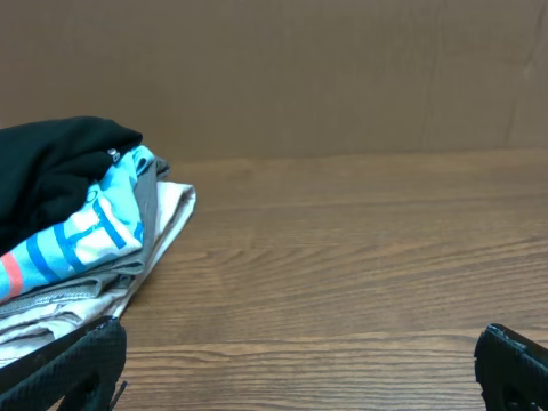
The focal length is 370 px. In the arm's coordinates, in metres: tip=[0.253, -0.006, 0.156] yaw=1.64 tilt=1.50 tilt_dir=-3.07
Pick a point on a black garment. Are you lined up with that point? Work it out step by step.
Black garment: at (17, 171)
Where the gripper would land, going straight down: below the image
Error right in the image ≈ -0.224 m
Error up in the image ≈ 0.194 m
Image right, in the arm's axes = (cos(yaw), sin(yaw)) = (cos(1.64), sin(1.64)) = (-0.069, 0.998)
Image up, in the arm's axes = (-sin(yaw), cos(yaw)) = (-0.998, -0.069)
Move = error right × image right + error up × image up = -0.224 × (-0.069, 0.998) + 0.194 × (-0.998, -0.069) = (-0.178, -0.237) m
Goal = tip + move = (0.253, -0.006) + (-0.178, -0.237) = (0.075, -0.243) m
Length of the move = √((-0.178)² + (-0.237)²) = 0.296 m
Lined up (within 0.02 m)? 0.296 ≥ 0.02, so no
